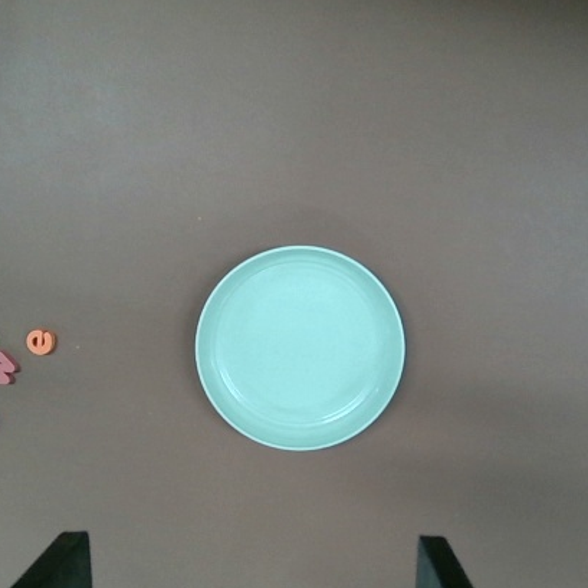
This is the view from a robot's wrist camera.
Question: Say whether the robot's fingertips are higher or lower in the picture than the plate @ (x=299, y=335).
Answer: lower

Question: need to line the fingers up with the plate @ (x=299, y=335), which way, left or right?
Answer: right

